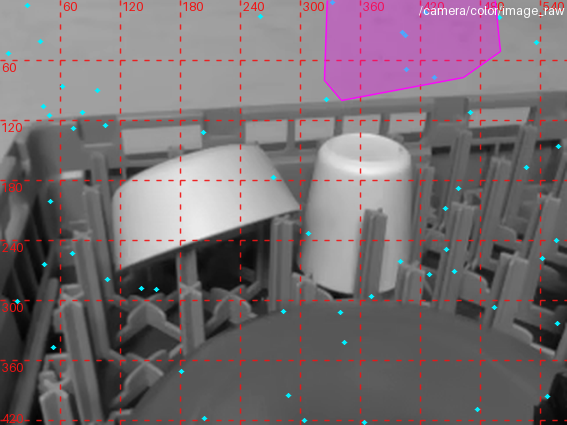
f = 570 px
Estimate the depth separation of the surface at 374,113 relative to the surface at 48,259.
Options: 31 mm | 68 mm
68 mm
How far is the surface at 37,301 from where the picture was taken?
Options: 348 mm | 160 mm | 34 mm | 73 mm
348 mm
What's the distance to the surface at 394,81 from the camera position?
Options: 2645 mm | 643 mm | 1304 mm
643 mm
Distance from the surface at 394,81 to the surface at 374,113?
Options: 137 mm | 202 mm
202 mm
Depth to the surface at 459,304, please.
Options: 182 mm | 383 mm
383 mm
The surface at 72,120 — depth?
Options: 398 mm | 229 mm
398 mm
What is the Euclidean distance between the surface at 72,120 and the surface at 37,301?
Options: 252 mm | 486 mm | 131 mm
131 mm
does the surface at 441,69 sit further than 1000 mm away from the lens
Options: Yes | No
No
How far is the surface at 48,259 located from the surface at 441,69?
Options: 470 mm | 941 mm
470 mm
